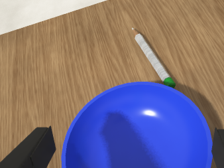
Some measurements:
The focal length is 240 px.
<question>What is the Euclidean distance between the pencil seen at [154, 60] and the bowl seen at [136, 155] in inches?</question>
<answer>They're about 4 inches apart.</answer>
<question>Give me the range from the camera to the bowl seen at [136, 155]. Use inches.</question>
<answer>Depth: 7 inches.</answer>
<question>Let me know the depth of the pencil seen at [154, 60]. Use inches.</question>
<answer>That's 9 inches.</answer>
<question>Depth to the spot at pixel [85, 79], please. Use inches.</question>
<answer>Close to 10 inches.</answer>
